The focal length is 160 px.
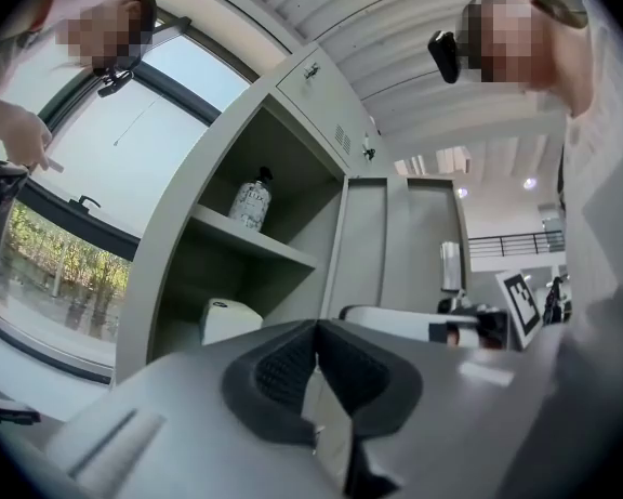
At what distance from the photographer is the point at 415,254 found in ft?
0.876

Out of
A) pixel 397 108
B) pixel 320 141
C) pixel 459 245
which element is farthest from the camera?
pixel 397 108

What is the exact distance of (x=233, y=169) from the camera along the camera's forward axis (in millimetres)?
454

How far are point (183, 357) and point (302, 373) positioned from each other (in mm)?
70

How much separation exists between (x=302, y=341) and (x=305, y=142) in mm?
333

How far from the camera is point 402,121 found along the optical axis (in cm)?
127.2

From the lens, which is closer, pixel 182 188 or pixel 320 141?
pixel 182 188

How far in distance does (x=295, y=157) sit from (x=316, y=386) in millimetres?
487

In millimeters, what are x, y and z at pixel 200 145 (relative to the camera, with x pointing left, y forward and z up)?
(121, 137, 112)

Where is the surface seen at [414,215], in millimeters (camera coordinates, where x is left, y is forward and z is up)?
(-207, 291, 65)

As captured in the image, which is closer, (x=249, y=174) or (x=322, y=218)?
(x=322, y=218)

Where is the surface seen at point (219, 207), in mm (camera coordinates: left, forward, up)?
(322, 510, 144)

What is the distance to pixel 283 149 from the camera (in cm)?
34.8

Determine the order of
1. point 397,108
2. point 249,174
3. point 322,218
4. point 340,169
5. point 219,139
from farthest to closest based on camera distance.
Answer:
1. point 397,108
2. point 249,174
3. point 322,218
4. point 340,169
5. point 219,139

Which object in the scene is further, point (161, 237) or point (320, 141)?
point (320, 141)

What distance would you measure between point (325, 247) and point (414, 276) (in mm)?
189

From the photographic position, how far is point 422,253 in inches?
10.36

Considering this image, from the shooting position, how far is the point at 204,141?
5.50 inches

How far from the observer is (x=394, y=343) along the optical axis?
71 mm

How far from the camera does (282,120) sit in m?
0.246

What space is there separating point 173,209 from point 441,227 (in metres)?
0.402

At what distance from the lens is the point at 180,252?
0.415m

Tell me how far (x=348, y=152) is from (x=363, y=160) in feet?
0.318
